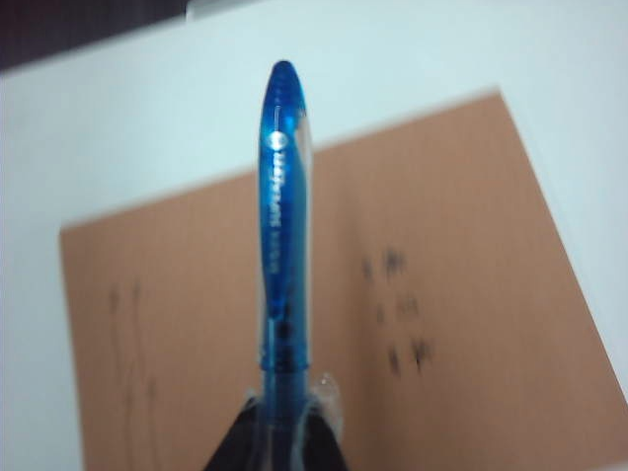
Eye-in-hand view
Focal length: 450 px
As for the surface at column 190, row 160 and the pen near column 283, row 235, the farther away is the surface at column 190, row 160.
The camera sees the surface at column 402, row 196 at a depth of 24 cm.
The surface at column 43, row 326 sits 25 cm from the camera.
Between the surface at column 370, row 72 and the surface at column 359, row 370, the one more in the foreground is the surface at column 359, row 370.
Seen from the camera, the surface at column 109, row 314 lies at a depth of 24 cm.
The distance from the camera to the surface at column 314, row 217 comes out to 24 cm.
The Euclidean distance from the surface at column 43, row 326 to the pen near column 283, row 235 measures 21 cm.
